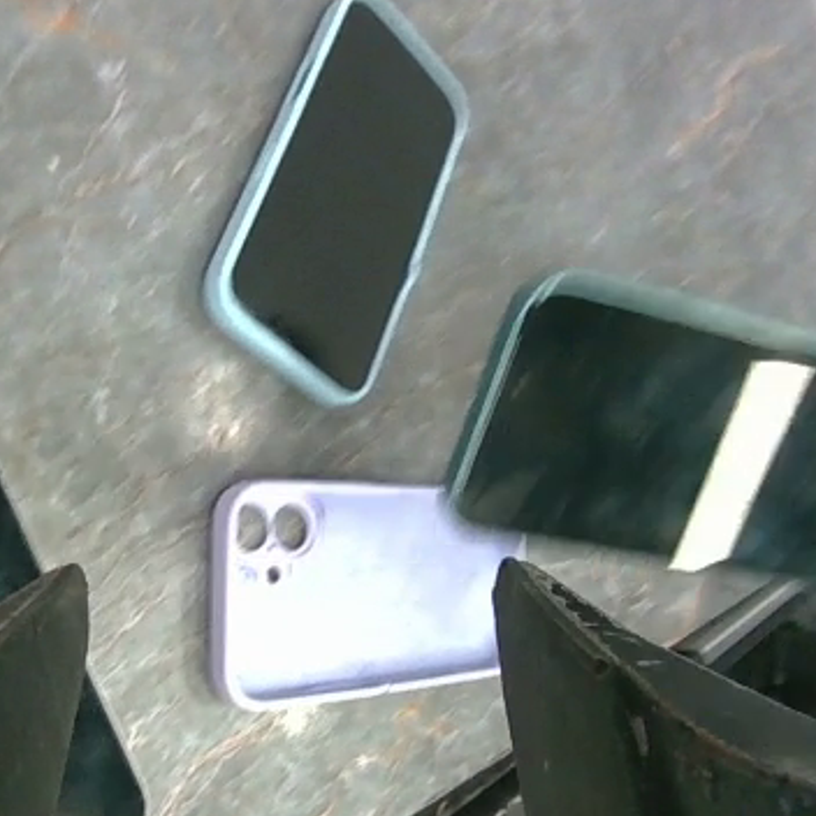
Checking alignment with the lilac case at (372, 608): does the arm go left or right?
right
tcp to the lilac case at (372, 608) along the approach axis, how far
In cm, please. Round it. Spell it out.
ten centimetres
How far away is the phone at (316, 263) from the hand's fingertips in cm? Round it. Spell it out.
twenty centimetres
